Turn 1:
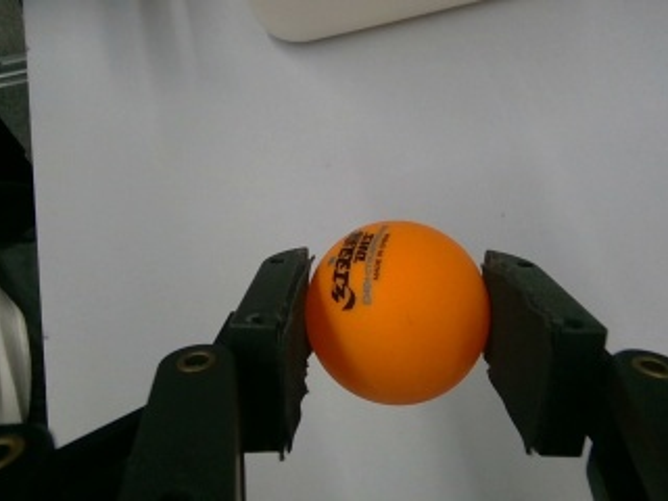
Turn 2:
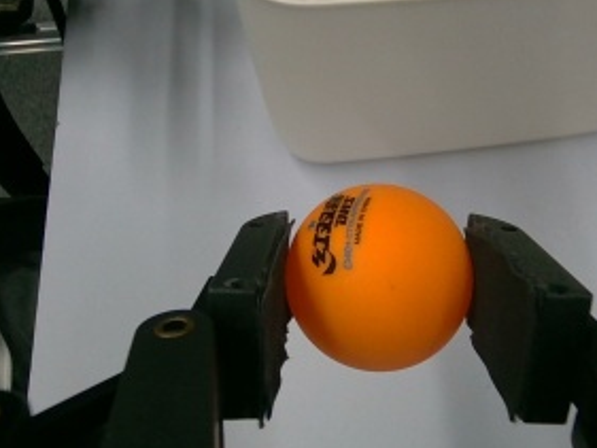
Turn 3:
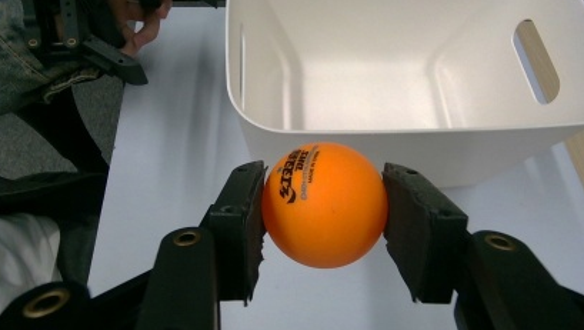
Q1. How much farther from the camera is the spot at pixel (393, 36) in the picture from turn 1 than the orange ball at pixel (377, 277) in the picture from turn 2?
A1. 8.7in

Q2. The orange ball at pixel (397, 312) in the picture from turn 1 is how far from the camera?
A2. approx. 3.1in

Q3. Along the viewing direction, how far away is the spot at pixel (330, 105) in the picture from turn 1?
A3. approx. 11.2in

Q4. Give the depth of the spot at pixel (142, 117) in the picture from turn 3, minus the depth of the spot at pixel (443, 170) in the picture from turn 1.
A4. 3.1in

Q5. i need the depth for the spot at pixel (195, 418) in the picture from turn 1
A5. approx. 2.2in

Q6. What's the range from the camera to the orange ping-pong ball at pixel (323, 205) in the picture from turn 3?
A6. approx. 3.2in

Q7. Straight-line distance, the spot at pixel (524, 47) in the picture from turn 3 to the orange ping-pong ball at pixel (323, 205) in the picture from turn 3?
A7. approx. 18.3in

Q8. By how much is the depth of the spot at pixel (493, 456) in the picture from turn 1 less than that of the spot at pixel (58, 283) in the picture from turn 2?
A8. 3.2in

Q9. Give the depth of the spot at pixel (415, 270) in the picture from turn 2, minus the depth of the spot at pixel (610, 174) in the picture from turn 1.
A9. -7.1in

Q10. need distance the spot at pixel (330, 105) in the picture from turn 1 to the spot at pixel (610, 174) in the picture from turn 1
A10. approx. 6.8in

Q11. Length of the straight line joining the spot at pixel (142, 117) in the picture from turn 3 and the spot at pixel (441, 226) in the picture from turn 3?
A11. approx. 13.6in

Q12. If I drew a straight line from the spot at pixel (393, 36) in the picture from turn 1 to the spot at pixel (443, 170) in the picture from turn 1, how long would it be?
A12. approx. 4.1in

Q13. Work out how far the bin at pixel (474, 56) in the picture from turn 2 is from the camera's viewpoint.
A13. approx. 7.9in

